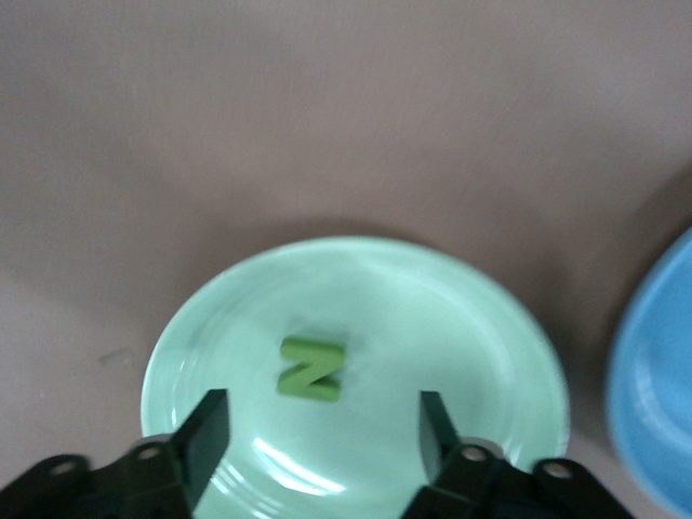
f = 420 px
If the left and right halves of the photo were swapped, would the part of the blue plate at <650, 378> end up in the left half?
Yes.

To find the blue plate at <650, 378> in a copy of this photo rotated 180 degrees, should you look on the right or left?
Left.

